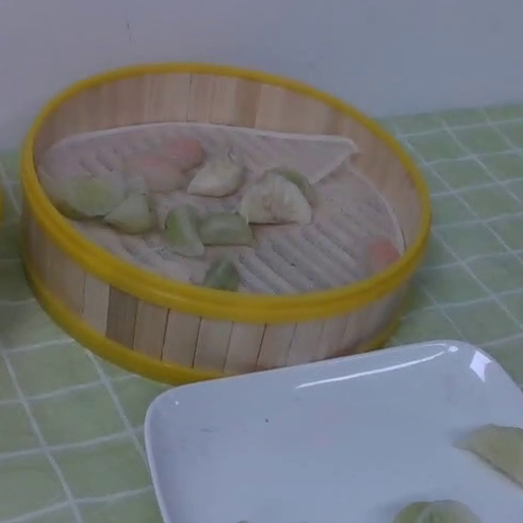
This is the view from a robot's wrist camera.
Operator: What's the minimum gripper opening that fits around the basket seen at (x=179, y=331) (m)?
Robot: roughly 0.247 m
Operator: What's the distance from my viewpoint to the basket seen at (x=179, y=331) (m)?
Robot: The camera is 0.525 m from the basket seen at (x=179, y=331).
